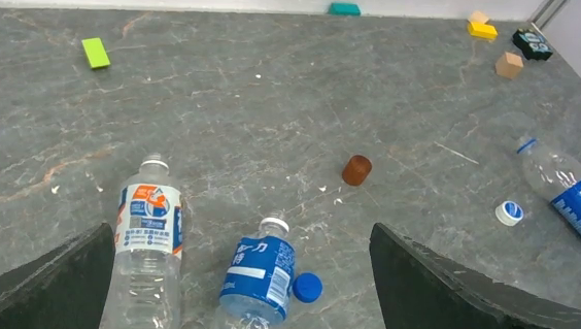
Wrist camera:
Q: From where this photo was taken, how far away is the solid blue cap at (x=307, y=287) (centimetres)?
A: 46.7 centimetres
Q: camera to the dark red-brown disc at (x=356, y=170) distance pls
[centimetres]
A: 56.2 centimetres
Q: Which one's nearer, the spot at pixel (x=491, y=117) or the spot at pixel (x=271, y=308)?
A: the spot at pixel (x=271, y=308)
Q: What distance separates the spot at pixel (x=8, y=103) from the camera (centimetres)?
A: 51.0 centimetres
